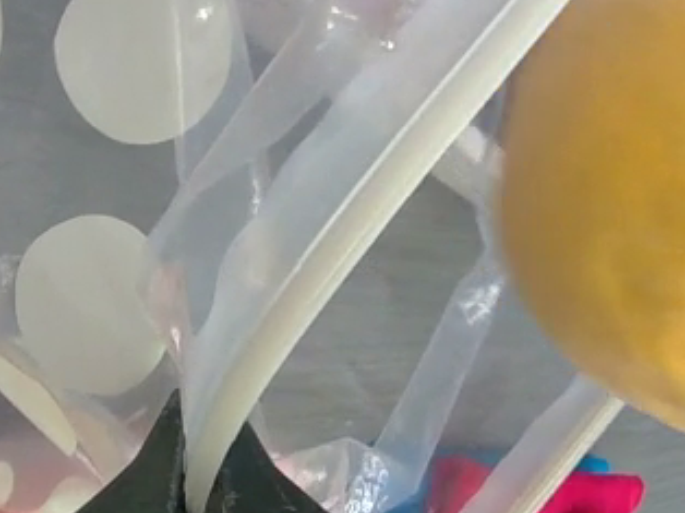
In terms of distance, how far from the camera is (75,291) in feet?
0.844

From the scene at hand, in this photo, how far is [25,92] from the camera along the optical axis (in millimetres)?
266

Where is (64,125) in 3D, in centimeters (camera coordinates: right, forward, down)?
(-9.0, 27.2, -4.3)

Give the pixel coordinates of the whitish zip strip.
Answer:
[398,149]

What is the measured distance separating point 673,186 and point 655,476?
1.934 feet

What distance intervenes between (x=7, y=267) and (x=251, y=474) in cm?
17.9

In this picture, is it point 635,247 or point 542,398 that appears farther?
point 542,398

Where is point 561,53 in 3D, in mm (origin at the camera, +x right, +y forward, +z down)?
(33, 138, -31)

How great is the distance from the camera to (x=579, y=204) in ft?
0.439

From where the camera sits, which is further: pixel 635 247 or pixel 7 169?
pixel 7 169

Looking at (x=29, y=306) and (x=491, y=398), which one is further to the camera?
(x=491, y=398)

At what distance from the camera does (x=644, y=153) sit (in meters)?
0.127

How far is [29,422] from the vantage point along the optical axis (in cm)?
24.9

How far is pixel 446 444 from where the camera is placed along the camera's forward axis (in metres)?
0.458

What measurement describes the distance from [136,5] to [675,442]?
1.807 feet

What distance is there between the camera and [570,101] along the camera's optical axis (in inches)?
5.32

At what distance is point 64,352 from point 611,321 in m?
0.174

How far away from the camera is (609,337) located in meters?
0.137
